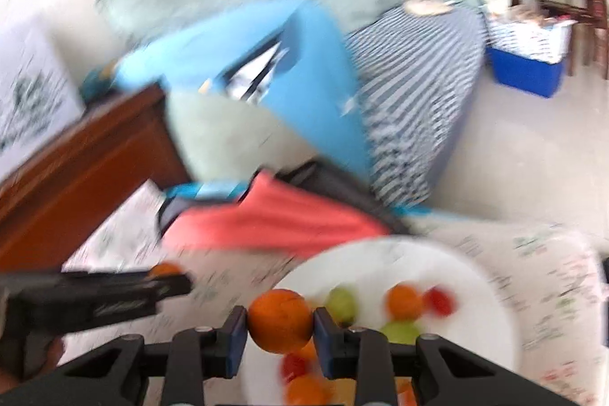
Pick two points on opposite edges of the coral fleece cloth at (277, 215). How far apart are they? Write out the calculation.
Real span: about 7.4 cm
Edge pixels: (275, 250), (280, 181)
Span in pixels = sqrt((280 - 275)^2 + (250 - 181)^2) = 69 px
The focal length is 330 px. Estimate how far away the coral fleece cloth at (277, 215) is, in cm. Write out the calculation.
Distance = focal length * real span / span in pixels = 330 * 7.4 / 69 = 35.4 cm
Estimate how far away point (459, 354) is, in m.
0.075
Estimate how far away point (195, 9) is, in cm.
71.1
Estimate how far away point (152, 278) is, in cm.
19.2
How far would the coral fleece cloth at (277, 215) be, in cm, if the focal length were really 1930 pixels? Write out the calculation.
Distance = focal length * real span / span in pixels = 1930 * 7.4 / 69 = 207.0 cm
